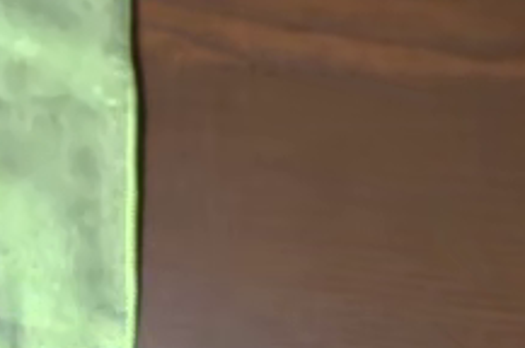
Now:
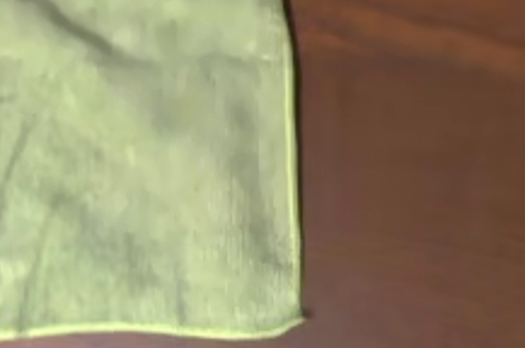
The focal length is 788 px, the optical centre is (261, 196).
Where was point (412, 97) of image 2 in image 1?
[290, 103]
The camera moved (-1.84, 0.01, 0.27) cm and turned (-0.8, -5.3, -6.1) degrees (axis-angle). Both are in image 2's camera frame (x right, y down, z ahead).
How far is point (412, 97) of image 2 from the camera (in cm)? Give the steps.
Match in image 1: (290, 103)
Lens distortion: small
With the camera's turn undone = (290, 103) rotated by (0.8, 5.3, 6.1) degrees = (374, 99)
Shift in x = 374 - 412 = -38 px
Pixels from centre = 374 - 261 = 113 px
Depth = (focal length * move right - pixels from centre * move ahead) / shift = (788 * (-1.84) - 113 * 0.27) / (-38) = (-1449.92 - 30.51) / (-38) = -1480.43 / (-38) = 39.0 cm
